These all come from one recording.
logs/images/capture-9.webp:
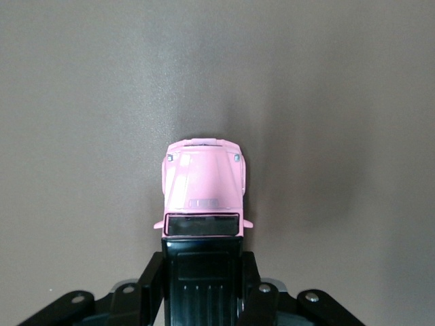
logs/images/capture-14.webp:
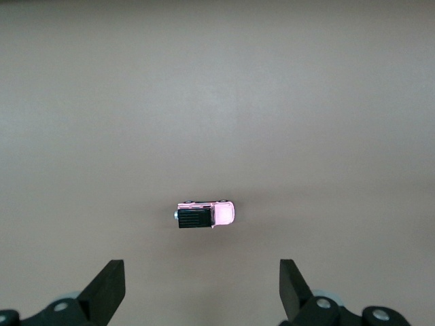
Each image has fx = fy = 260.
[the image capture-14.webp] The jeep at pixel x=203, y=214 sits 55.9 cm from the camera.
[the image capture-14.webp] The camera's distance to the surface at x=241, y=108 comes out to 58.3 cm.
